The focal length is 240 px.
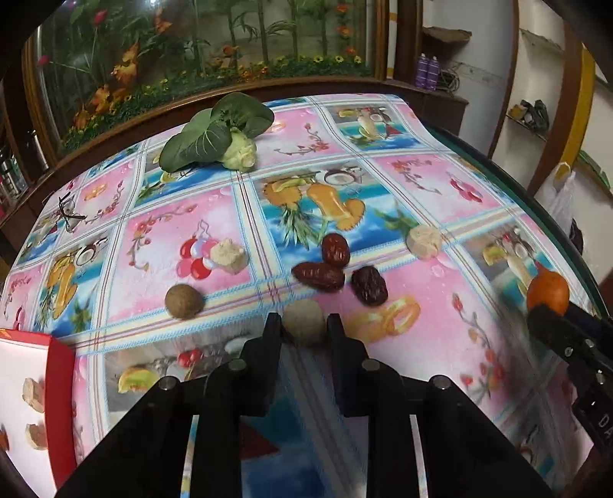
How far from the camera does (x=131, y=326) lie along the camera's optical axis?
12.3 centimetres

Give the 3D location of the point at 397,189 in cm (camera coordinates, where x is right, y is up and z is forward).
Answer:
(9.1, 6.8, 20.9)

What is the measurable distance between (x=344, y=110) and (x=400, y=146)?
10.6 centimetres

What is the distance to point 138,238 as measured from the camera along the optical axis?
0.18 meters

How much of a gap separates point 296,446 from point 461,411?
2.95 inches

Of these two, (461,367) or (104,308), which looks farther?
(104,308)

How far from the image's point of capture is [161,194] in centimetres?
22.0

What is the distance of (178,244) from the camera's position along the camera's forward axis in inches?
6.66

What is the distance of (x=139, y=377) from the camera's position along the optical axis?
10.2cm

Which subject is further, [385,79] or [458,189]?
[385,79]

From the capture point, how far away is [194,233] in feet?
0.58

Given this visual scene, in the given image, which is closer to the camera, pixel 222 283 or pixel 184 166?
pixel 222 283

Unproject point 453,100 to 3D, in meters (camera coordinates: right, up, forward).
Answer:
(0.834, 0.884, 0.895)

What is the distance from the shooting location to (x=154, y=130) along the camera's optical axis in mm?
755

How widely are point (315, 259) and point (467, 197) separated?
0.630ft

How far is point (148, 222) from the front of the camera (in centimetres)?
19.0

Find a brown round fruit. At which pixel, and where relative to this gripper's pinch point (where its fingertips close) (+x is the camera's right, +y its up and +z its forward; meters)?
(183, 302), offset (-0.067, 0.011, -0.012)

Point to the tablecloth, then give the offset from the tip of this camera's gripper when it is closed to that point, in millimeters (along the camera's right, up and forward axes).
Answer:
(422, 184), offset (124, 114, 87)

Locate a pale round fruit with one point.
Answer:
[305,323]

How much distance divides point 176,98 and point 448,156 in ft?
3.44
